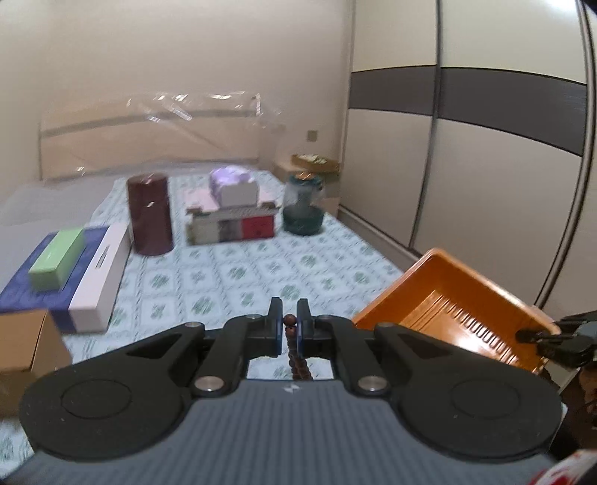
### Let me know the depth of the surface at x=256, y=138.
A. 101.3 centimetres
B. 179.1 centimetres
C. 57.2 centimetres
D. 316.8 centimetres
B

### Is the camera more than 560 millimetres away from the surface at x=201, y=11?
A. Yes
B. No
A

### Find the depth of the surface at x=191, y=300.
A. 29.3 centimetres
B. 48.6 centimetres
B

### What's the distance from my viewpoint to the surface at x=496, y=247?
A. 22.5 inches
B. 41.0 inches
B

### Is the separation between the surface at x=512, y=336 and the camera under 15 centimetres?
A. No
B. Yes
A

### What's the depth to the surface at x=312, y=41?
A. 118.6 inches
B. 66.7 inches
B

